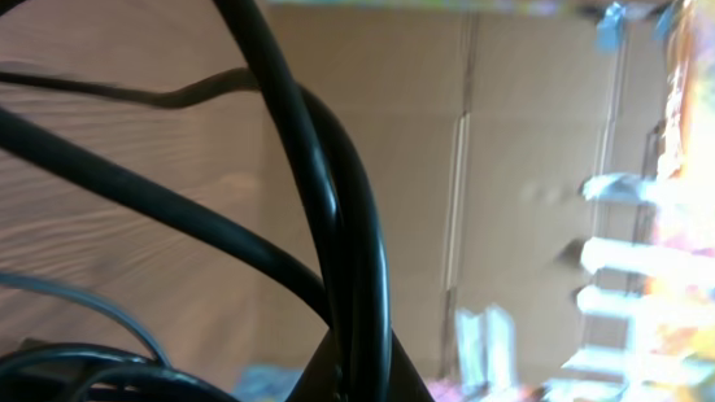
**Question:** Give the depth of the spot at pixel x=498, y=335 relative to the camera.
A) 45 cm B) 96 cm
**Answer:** B

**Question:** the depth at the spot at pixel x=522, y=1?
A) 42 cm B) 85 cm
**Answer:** B

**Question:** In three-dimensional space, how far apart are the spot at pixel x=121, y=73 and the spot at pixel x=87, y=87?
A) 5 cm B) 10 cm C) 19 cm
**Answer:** A

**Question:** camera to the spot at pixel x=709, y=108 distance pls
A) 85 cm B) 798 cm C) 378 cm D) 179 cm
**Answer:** A

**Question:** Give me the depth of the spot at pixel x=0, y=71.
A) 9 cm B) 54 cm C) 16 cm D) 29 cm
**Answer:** D

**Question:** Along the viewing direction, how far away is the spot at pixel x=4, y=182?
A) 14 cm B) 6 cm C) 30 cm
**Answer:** C

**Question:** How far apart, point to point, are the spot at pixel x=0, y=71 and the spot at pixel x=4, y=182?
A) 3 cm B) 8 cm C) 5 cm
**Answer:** B

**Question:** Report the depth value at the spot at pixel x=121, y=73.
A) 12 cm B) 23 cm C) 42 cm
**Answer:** C

